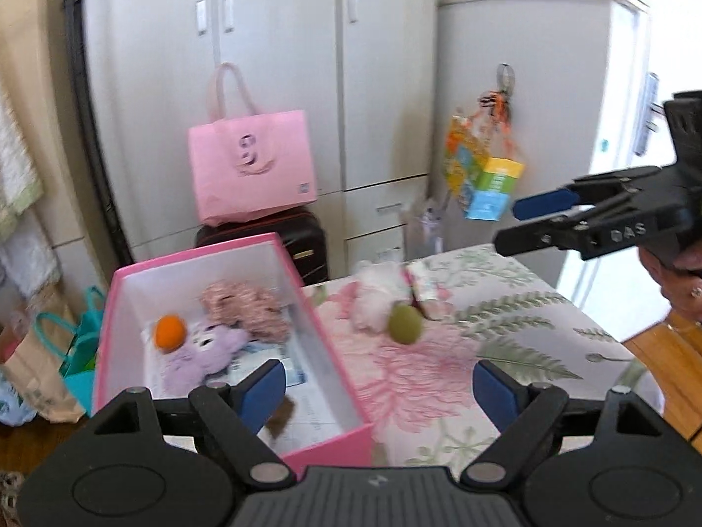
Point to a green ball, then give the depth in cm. 405,323, 43.1cm
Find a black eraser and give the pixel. I can't tell, because I don't see any black eraser.
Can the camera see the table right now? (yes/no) yes
